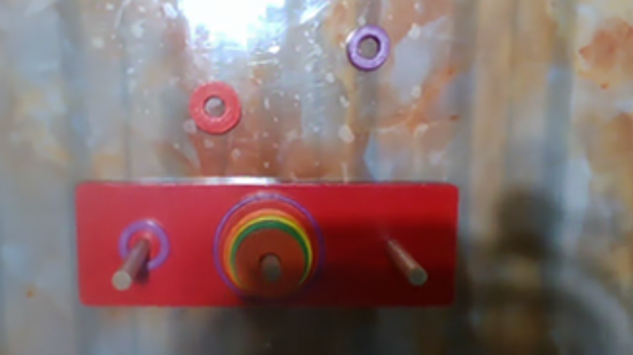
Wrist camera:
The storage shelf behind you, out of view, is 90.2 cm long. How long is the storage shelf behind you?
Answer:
90.2 cm
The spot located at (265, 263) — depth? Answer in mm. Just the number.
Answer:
360
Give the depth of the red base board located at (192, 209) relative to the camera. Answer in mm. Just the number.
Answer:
407
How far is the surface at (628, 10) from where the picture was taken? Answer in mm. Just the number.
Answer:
419
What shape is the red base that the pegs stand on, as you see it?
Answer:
A long rectangle
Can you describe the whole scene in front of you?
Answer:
A red base with three upright pegs sits on a shiny, mottled brown and grey surface. The middle peg holds a stack of colourful discs, the left peg has a small purple-edged stack, and the right peg is empty. Two loose rings, one red and one purple, lie above the base.
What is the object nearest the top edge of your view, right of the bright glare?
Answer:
It is a small purple ring lying on the surface.
